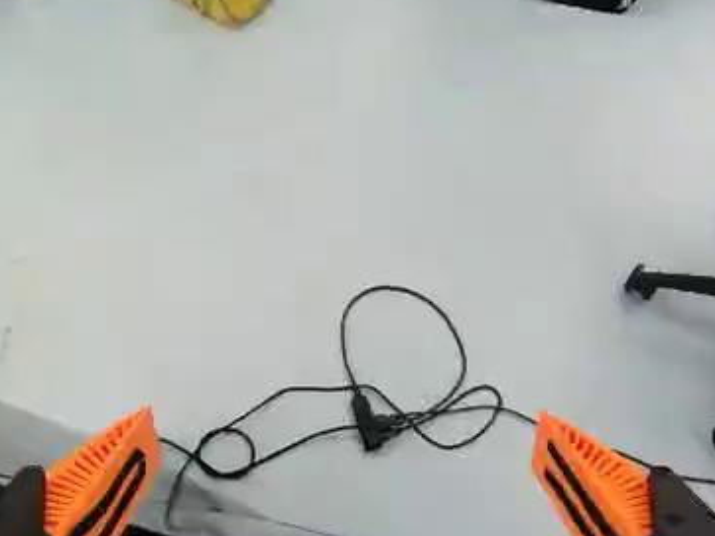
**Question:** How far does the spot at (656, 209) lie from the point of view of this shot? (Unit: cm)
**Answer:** around 122.2 cm

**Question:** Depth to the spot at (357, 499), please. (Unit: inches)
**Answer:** around 36.9 in

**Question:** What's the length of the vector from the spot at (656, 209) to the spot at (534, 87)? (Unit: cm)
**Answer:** around 52.5 cm

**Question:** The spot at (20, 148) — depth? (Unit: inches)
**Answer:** around 65.9 in

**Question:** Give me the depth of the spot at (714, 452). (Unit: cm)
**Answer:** around 91.4 cm

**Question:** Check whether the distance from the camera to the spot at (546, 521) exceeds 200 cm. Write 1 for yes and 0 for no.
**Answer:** 0

